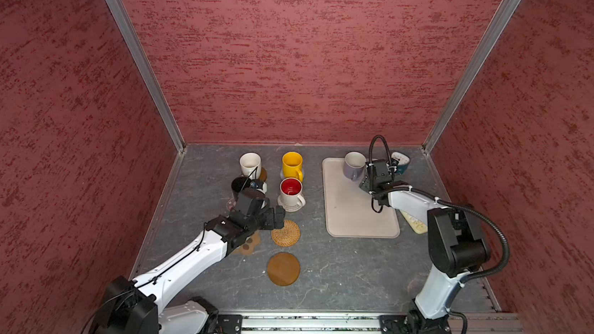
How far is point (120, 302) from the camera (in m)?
0.447
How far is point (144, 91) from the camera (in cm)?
99.0
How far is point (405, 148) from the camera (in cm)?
122.6
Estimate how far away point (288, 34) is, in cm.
86.2
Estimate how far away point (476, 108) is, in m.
0.957
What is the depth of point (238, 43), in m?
0.889
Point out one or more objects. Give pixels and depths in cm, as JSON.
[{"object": "black mug", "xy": [238, 183], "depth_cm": 95.1}, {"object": "yellow mug", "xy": [291, 161], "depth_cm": 108.2}, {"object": "brown wooden round coaster", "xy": [283, 268], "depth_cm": 87.4}, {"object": "multicolour woven round coaster", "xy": [296, 208], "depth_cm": 101.9}, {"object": "cork paw print coaster", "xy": [252, 241], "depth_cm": 92.9}, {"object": "white mug with handle", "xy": [250, 162], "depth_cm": 107.0}]
